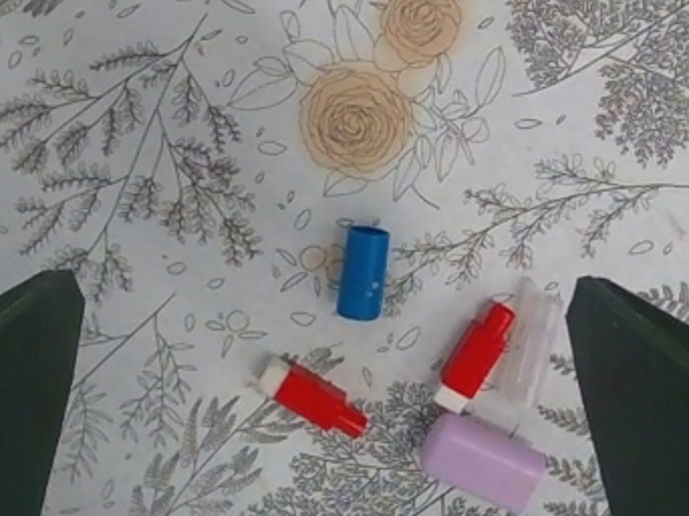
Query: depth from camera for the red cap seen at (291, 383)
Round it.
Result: 31 cm
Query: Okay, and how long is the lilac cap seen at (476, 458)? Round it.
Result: 4 cm
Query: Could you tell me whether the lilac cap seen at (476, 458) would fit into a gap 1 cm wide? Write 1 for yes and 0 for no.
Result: 0
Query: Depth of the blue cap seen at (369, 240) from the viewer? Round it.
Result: 30 cm
